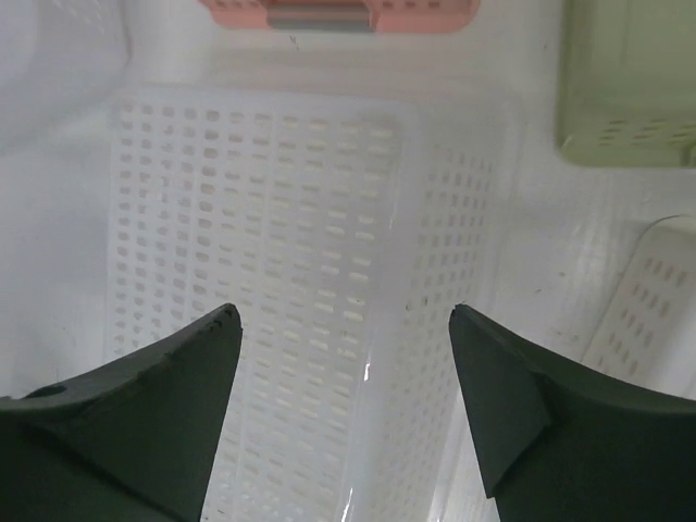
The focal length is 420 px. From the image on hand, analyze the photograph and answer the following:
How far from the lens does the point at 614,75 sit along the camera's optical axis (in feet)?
0.518

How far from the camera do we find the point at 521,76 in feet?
0.803

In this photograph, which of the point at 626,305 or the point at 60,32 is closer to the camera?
the point at 626,305

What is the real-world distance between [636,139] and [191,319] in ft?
0.832

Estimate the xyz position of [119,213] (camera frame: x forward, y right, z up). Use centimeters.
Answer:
(25.7, -14.1, 3.1)

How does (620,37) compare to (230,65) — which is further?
(230,65)

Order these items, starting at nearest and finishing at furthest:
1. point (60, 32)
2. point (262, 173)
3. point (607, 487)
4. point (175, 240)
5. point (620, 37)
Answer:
point (607, 487)
point (620, 37)
point (262, 173)
point (175, 240)
point (60, 32)

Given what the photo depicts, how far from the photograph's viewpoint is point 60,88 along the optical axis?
1.140 feet

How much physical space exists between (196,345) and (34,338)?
19.43 inches

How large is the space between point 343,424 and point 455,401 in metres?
0.095

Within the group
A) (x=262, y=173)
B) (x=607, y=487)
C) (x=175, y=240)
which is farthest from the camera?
(x=175, y=240)

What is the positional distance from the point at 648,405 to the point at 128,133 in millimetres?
272

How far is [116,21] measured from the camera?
34.9cm

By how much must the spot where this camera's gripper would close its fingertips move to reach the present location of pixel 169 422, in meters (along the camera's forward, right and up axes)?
(-0.057, -0.038, -0.017)

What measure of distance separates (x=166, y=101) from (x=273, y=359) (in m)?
0.154

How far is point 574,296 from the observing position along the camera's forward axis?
9.68 inches

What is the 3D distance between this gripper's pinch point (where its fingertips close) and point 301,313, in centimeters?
7.9

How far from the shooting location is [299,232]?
0.715 ft

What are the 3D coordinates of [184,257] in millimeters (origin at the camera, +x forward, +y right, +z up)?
(252, -99, 4)

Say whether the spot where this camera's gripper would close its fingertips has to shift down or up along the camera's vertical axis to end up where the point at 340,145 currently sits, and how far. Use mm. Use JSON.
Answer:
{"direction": "up", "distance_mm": 73}

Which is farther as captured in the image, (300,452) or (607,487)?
(300,452)

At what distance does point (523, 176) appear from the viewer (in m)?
0.250

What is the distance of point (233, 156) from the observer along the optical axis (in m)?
0.222

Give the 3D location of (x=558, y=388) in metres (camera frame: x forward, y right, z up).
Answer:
(0.077, 0.038, -0.023)

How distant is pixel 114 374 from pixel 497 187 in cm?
23.0

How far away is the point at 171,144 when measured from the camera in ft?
0.771

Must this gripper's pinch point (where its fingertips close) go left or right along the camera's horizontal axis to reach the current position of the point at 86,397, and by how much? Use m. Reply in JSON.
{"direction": "left", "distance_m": 0.043}
